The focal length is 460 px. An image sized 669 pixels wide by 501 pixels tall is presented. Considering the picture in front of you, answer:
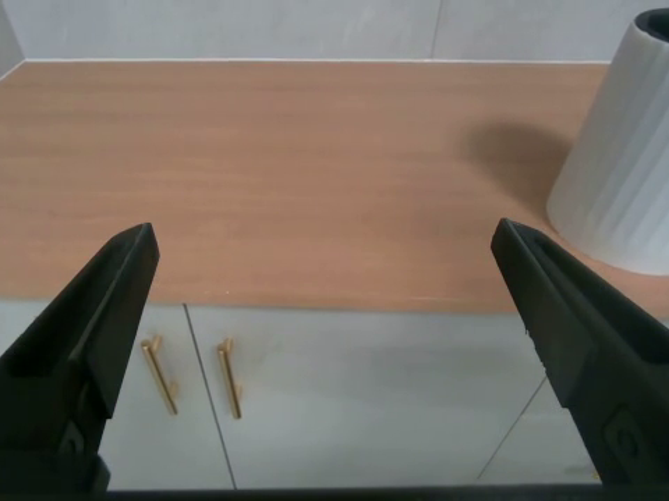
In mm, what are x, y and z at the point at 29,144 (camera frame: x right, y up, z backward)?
(-435, 153, -605)

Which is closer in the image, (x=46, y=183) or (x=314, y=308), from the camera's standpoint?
(x=314, y=308)

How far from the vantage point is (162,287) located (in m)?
0.417

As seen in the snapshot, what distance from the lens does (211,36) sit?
83.9 centimetres

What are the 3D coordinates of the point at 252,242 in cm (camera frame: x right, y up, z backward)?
(-8.7, 0.8, -47.1)

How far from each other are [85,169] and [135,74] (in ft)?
1.114

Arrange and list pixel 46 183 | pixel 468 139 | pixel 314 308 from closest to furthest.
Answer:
pixel 314 308
pixel 46 183
pixel 468 139

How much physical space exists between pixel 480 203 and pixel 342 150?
0.646 feet

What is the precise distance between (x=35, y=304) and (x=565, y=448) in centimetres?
76.5

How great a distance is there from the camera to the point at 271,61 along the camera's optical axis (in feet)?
2.885

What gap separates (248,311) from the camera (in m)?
0.447

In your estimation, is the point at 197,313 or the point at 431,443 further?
the point at 431,443

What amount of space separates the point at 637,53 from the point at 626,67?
1.3 cm

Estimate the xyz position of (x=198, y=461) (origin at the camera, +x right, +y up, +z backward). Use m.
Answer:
(-0.233, -0.362, -0.746)

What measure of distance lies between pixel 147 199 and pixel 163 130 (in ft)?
0.591

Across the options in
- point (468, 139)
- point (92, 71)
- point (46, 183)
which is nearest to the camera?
point (46, 183)

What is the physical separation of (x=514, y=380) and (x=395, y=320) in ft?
0.660

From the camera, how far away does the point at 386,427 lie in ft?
2.134

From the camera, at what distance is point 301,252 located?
0.464 m

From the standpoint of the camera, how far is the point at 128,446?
69.9 centimetres

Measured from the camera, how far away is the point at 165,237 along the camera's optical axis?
0.469 metres

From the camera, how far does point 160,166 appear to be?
0.574m
